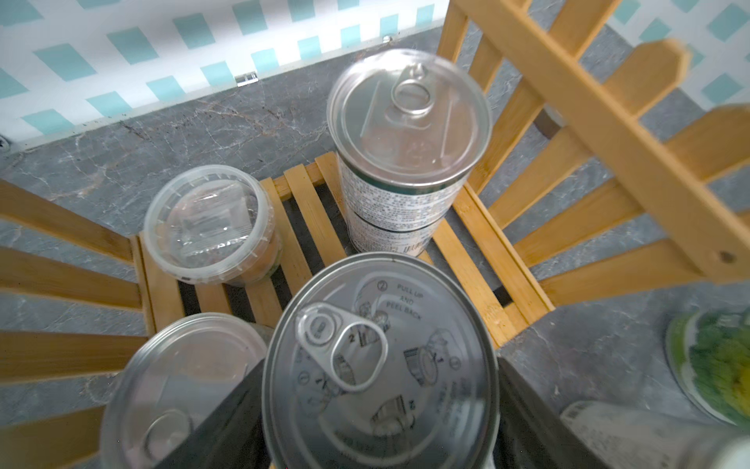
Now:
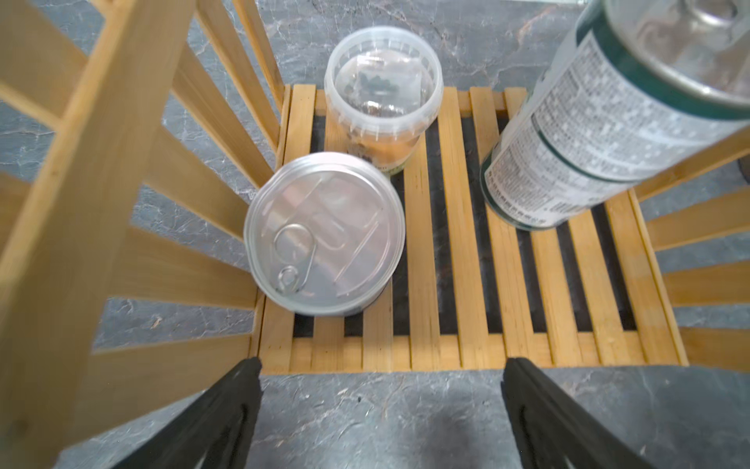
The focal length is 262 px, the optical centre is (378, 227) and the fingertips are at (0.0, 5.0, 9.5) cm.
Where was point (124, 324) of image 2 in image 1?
out of view
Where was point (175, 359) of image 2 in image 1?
out of view
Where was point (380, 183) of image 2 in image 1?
[235, 325]
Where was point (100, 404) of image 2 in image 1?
out of view
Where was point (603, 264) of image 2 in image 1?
[469, 260]
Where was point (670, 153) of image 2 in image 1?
[438, 206]
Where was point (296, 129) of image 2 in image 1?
[157, 278]
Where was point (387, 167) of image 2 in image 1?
[262, 273]
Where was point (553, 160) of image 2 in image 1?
[376, 229]
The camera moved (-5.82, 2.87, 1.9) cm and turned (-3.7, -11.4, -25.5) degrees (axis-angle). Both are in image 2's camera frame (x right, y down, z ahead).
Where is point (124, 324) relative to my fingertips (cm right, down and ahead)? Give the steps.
In image 1: out of view, so can't triangulate
Depth by eye ≈ 18.4 cm
Right of the camera ≈ -18.0 cm
Down from the camera ≈ 6.4 cm
From the fingertips = (right, down, depth) - fingertips = (-18.0, 6.4, 18.4) - (0.0, 5.0, 9.5) = (-18.0, 1.4, 8.9) cm
Between the fingers? no
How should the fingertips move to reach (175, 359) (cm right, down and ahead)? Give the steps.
In image 1: out of view, so can't triangulate
Depth by eye ≈ 10.6 cm
Right of the camera ≈ -8.3 cm
Down from the camera ≈ 5.0 cm
From the fingertips = (right, down, depth) - fingertips = (-8.3, 5.0, 10.6) - (0.0, 5.0, 9.5) = (-8.3, 0.0, 1.1) cm
Between the fingers? no
